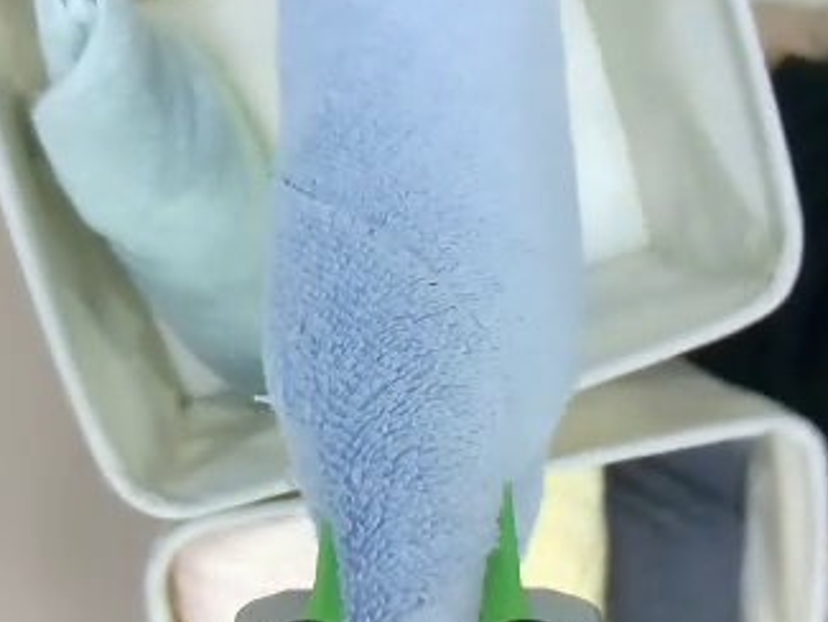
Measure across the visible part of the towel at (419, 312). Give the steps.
True span ≈ 5.3 cm
Edges: (269, 307), (579, 318)
Apparent span = √((579 - 269)² + (318 - 307)²) = 310 px
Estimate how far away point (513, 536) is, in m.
0.13
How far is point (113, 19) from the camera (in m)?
0.24
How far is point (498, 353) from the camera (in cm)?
14.2
